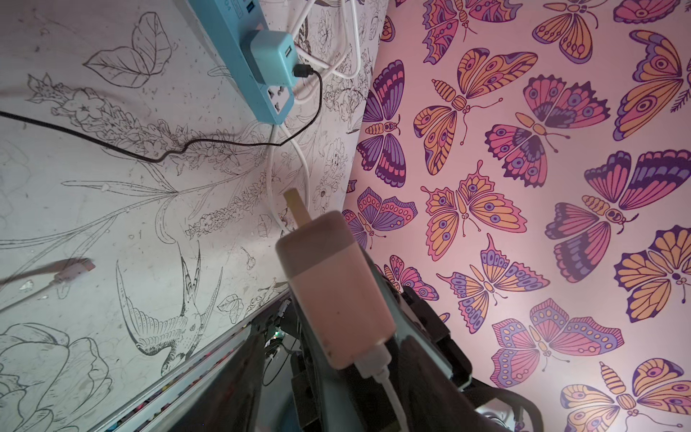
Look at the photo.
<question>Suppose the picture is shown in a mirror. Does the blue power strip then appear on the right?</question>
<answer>yes</answer>
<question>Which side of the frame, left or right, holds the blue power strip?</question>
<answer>left</answer>
